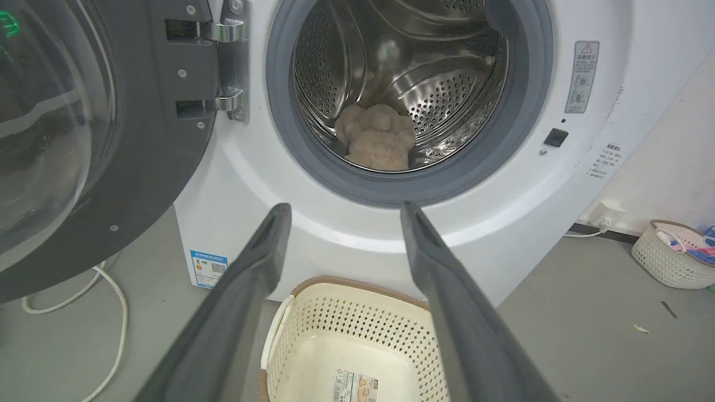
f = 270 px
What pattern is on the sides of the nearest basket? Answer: Rows of small holes
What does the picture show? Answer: A gripper faces an open front-loading washing machine with a fluffy plush toy in its drum and a pale basket on the floor below.
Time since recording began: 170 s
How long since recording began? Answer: 170 seconds
Give the depth of the plush at pixel (x=377, y=137) relative to the camera. Measure in mm. Roughly is fine. Use a full sentence. Answer: Seen from the camera, the plush at pixel (x=377, y=137) lies at a depth of 606 mm.
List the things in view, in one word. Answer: Washer, plush, baskets, cable, gripper, labels, floor
